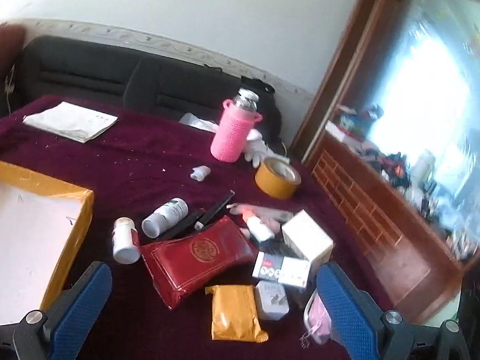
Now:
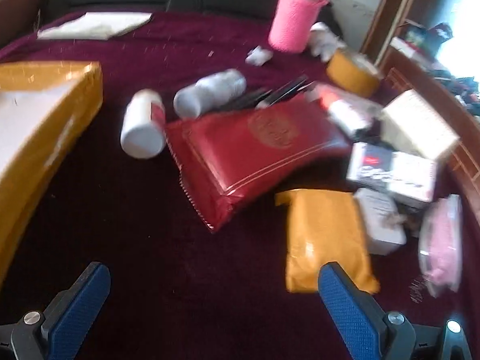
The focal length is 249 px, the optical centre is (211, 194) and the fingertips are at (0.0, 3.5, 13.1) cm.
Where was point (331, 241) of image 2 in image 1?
[236, 314]
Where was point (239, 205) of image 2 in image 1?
[184, 296]
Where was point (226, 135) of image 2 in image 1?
[176, 255]
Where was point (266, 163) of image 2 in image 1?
[199, 272]
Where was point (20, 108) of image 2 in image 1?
[28, 207]
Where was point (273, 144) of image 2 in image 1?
[204, 260]
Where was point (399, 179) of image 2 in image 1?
[285, 274]
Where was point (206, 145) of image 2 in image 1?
[165, 261]
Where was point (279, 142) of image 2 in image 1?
[207, 258]
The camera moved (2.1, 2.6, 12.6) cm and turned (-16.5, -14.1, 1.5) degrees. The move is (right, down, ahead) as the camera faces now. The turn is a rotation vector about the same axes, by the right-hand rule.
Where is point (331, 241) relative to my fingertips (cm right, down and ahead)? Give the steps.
In image 1: (236, 314)
Lens distortion: too large to triangulate
Depth by eye ≈ 13.3 cm
Right of the camera ≈ 7.1 cm
Down from the camera ≈ 2.8 cm
From the fingertips = (right, down, depth) - fingertips = (7.1, 2.8, 13.3) - (0.0, 3.5, 13.1) = (7.1, -0.7, 0.2) cm
Between the fingers? no
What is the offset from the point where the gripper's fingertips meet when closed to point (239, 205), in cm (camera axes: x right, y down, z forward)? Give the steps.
In image 1: (184, 296)
Lens distortion: too large to triangulate
Depth by eye ≈ 14.1 cm
Right of the camera = (x - centre x) * depth / focal length = (239 - 211) * 14.1 / 249 = 1.6 cm
Down from the camera = (y - centre y) * depth / focal length = (205 - 194) * 14.1 / 249 = 0.6 cm
From the fingertips = (right, down, depth) - fingertips = (1.6, 0.6, 14.1) - (0.0, 3.5, 13.1) = (1.6, -2.9, 1.0) cm
Between the fingers? no
